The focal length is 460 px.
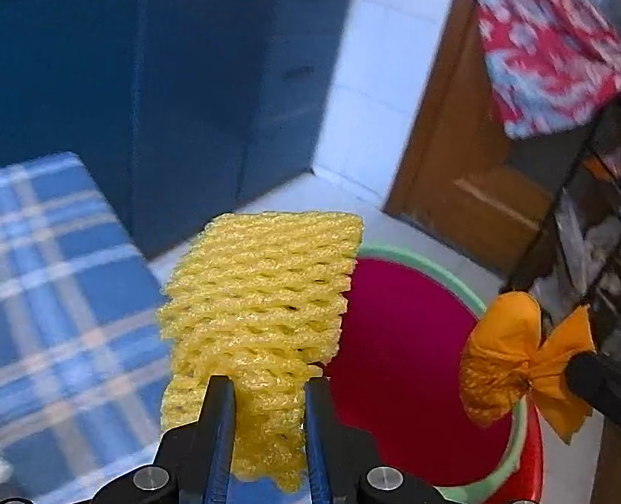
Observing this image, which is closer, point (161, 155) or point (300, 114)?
point (161, 155)

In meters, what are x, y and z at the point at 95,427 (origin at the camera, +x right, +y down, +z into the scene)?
(-0.113, 0.093, 0.211)

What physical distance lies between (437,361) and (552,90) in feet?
2.665

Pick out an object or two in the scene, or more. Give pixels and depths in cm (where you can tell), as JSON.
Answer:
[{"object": "blue checked cloth", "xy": [24, 277], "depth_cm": 27.4}, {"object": "yellow foam net", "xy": [261, 292]}]

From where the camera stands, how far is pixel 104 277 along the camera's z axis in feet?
0.965

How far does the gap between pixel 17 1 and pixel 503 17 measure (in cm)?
106.3

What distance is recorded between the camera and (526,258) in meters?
1.240

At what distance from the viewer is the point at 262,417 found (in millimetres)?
114

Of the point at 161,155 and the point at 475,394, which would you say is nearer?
the point at 475,394

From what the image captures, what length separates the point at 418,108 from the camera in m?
1.278

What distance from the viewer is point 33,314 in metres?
0.254

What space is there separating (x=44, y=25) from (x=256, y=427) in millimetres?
669

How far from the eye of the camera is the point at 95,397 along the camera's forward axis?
22.5cm

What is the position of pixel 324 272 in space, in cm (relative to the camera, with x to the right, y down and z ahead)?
(0.4, 0.6, 13.8)

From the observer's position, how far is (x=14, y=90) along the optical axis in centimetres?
54.0

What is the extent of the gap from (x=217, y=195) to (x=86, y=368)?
971mm

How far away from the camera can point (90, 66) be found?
2.100ft

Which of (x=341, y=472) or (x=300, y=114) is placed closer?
(x=341, y=472)
